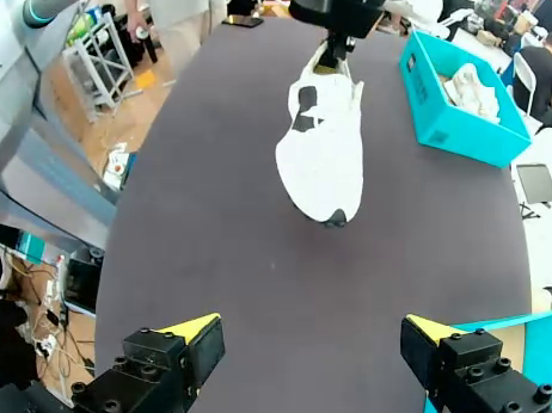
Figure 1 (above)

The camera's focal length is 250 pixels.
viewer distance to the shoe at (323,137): 299 millimeters
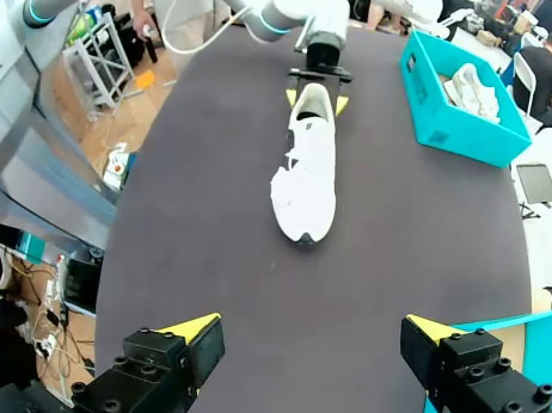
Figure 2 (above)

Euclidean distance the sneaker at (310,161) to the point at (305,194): 56 millimeters
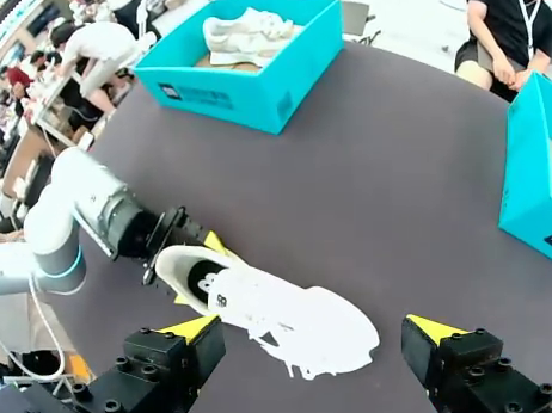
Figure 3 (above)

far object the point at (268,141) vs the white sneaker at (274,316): The point at (268,141)
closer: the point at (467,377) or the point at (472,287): The point at (467,377)
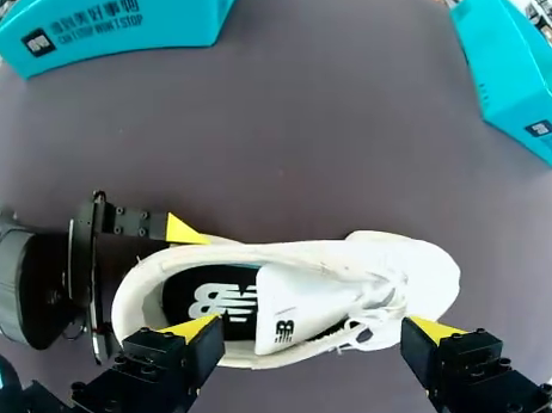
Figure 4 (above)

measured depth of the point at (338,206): 239 millimeters
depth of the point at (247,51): 251 millimeters
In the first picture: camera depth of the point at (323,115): 306 millimeters
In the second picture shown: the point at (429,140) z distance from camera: 487 millimeters
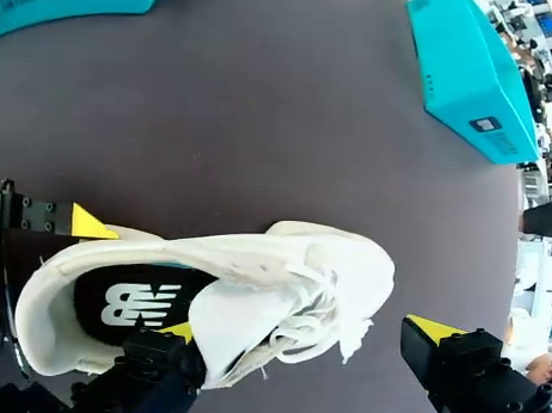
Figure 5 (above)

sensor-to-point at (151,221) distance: 185 millimeters
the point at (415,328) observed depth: 83 millimeters
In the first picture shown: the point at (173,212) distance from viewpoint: 458 millimeters
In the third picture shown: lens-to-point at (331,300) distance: 278 millimeters
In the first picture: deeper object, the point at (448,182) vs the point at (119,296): The point at (448,182)
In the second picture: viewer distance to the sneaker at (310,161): 393 millimeters
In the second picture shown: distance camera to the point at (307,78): 502 millimeters
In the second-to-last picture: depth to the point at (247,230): 226 millimeters
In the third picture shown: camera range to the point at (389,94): 419 millimeters
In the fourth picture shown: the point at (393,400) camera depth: 217 millimeters
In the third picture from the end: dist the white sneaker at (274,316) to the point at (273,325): 11 millimeters
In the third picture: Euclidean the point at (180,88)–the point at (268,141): 214 millimeters
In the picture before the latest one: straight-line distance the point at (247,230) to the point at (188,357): 160 millimeters
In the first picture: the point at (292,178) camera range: 312 millimeters
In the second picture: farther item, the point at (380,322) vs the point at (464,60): The point at (464,60)
